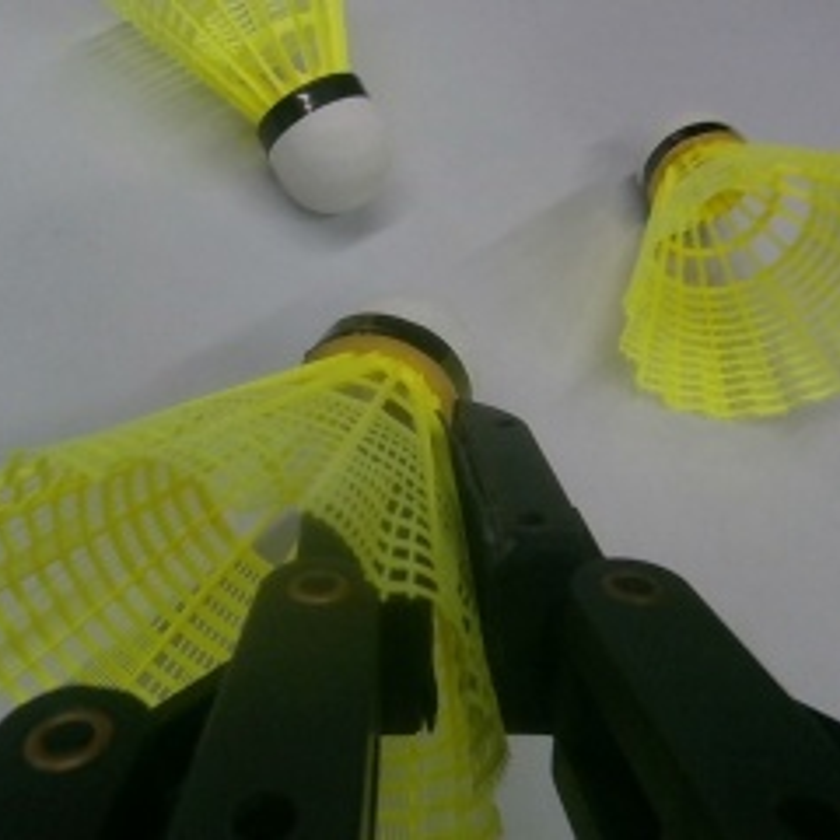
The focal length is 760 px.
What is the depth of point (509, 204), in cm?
19.7
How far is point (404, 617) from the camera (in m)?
0.075
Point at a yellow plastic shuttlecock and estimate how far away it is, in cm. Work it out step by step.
Pixel: (799, 260)
Endpoints: (773, 414), (812, 151)
Apparent size = sqrt((812 - 773)**2 + (414 - 151)**2) = 266 px
Real size ~ 5.9 cm
Depth = focal length * real size / apparent size = 760 * 5.9 / 266 = 16.9 cm
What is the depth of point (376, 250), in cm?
17.8
